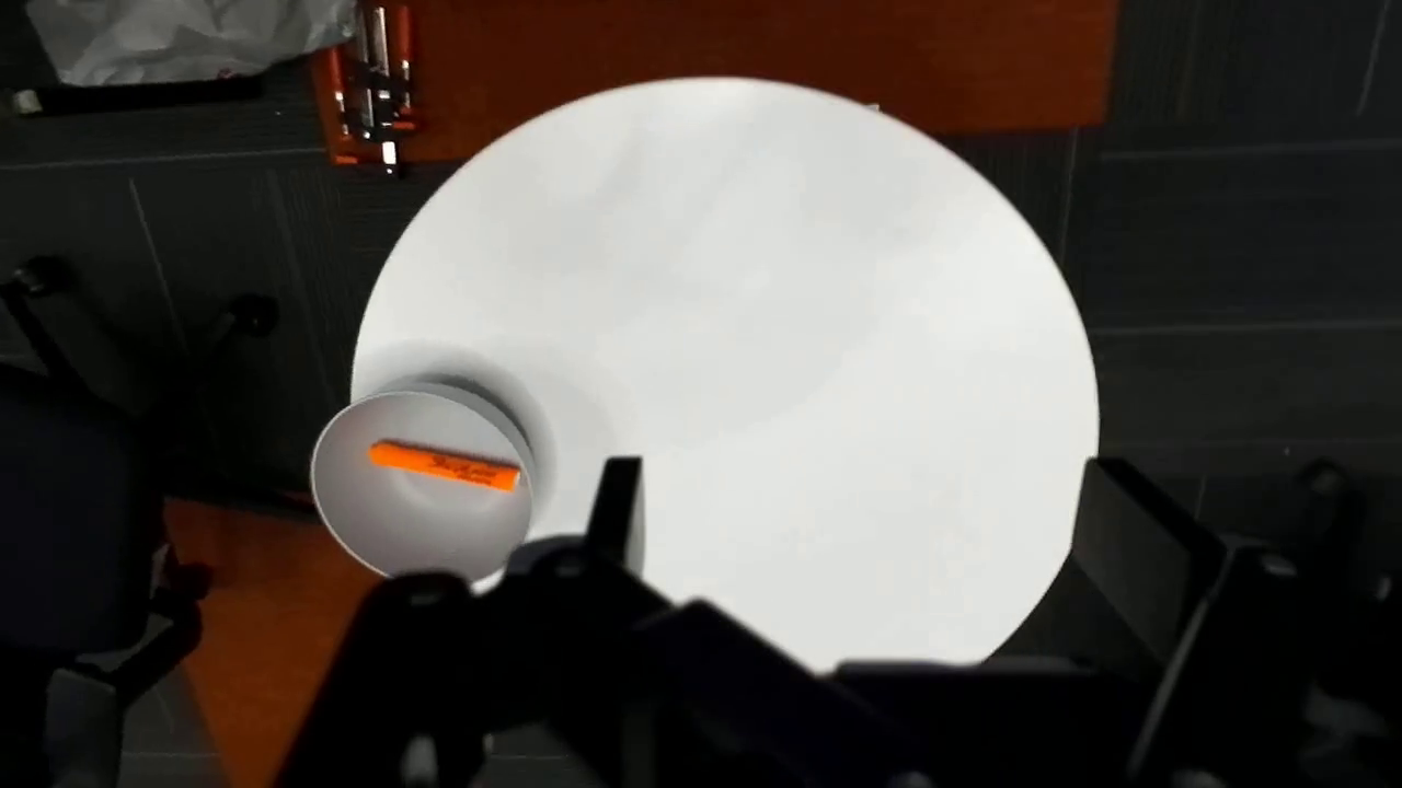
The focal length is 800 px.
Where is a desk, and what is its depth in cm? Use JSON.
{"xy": [766, 275], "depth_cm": 59.8}
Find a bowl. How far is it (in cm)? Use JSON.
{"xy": [416, 531], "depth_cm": 67.8}
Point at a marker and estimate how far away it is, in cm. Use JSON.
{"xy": [444, 464], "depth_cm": 65.9}
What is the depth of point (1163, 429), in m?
1.524
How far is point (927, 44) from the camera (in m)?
1.280
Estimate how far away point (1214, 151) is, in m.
1.328
